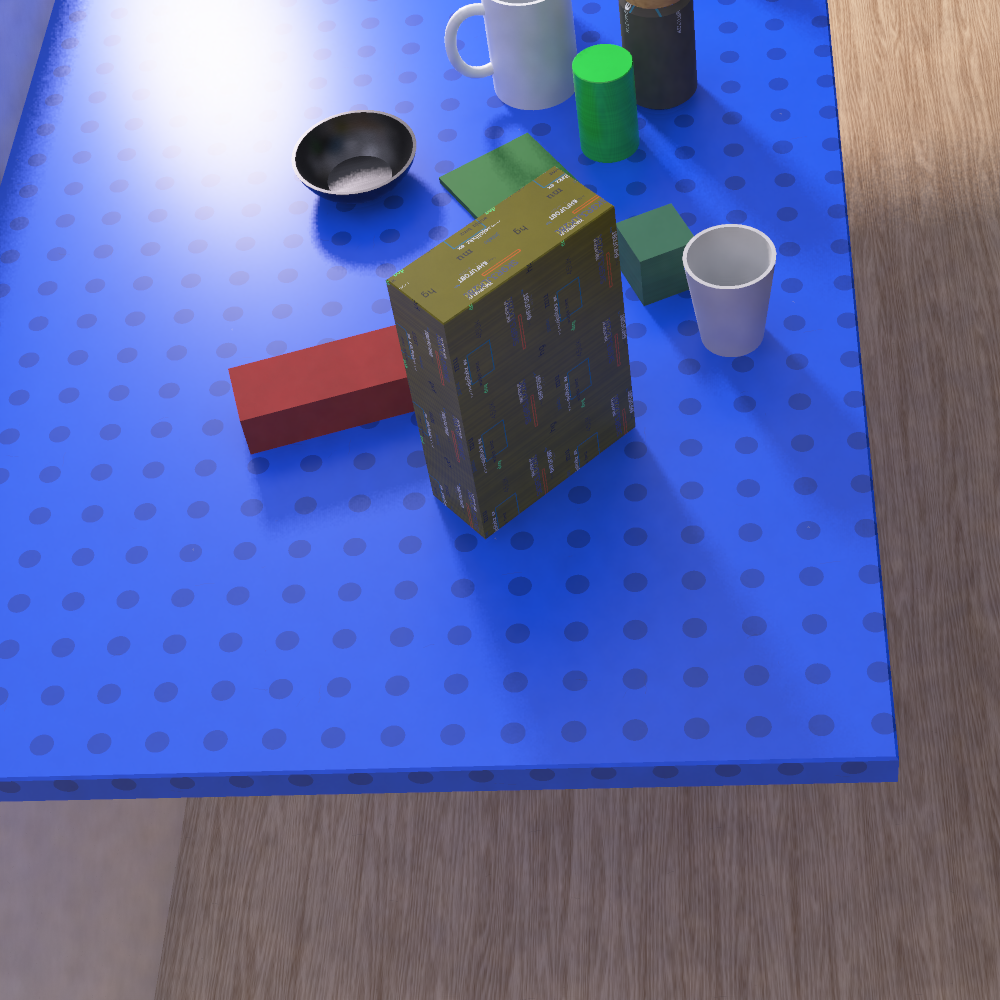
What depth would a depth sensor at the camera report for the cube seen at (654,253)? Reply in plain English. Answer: The cube seen at (654,253) sits about 153 cm away.
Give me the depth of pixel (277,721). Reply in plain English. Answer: About 136 cm from the camera.
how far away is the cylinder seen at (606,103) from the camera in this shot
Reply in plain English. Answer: About 163 cm from the camera.
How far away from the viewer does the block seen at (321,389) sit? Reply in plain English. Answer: Depth: 150 cm.
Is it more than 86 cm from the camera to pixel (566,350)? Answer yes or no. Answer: yes
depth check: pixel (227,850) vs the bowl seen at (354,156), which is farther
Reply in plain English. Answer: Pixel (227,850) is more distant.
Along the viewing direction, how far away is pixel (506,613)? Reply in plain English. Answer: I'd say 139 cm.
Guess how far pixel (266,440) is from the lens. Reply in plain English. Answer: Maybe 151 cm.
